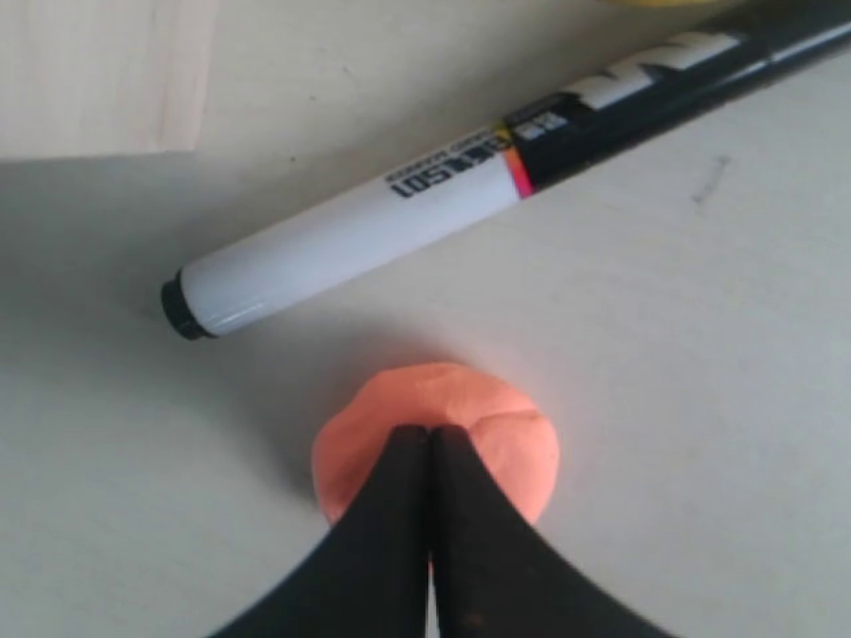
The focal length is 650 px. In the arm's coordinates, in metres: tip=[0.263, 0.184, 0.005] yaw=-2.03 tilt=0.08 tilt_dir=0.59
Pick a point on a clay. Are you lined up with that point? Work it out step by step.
Clay: pixel (515, 439)
Where the gripper would land: (435, 420)
Error right in the picture ≈ 0.015 m
Error up in the picture ≈ 0.005 m, ignoring height (the point only appears below the landing spot because of the viewpoint)
Picture right, in the arm's axes = (cos(yaw), sin(yaw)) = (cos(-2.03), sin(-2.03)) = (-0.443, -0.896)
Picture up, in the arm's axes = (-sin(yaw), cos(yaw)) = (0.896, -0.443)
Move = error right × picture right + error up × picture up = 0.015 × (-0.443, -0.896) + 0.005 × (0.896, -0.443) = (-0.002, -0.016) m
Goal = tip + move = (0.263, 0.184) + (-0.002, -0.016) = (0.261, 0.168) m
Length of the move = √((-0.002)² + (-0.016)²) = 0.016 m
Lined up (within 0.02 m)? 0.016 < 0.02, so yes
